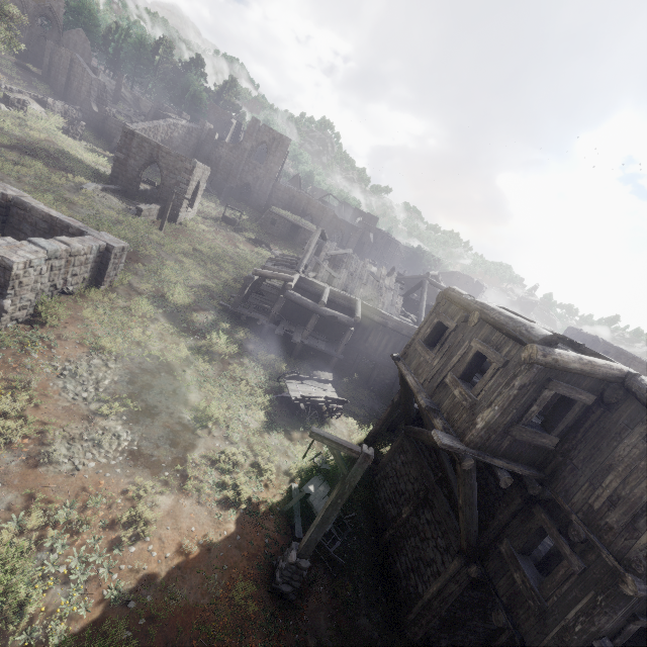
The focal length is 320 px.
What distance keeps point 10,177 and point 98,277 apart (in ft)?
38.5

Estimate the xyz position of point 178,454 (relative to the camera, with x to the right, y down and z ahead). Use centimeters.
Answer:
(-462, 417, 1030)

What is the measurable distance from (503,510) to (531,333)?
181 inches

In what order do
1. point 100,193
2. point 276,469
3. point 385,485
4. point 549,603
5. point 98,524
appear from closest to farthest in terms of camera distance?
point 549,603
point 98,524
point 276,469
point 385,485
point 100,193

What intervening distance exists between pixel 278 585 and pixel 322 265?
59.3ft

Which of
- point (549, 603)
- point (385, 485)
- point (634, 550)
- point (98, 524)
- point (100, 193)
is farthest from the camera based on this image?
point (100, 193)

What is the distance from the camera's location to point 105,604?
6.58 metres

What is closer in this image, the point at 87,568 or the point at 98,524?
the point at 87,568

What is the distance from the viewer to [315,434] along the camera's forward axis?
7.25 metres

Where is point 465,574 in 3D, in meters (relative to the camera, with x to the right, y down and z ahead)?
(3.67, 6.50, 8.37)

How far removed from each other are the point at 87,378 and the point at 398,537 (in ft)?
38.6

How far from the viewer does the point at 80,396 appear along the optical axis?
1012cm

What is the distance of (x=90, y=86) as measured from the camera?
39.6 m

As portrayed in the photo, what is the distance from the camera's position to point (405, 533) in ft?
35.2

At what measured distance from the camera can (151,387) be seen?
12.0 metres

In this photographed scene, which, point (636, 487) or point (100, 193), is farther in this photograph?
point (100, 193)

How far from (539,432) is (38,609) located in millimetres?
10652

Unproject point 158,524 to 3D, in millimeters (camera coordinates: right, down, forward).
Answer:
(-4239, 5147, 8297)

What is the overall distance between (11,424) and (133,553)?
4538 millimetres

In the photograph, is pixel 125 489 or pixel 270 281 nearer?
pixel 125 489

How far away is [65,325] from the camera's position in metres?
12.3

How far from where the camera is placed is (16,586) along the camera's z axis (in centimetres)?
603

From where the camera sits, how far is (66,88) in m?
41.5
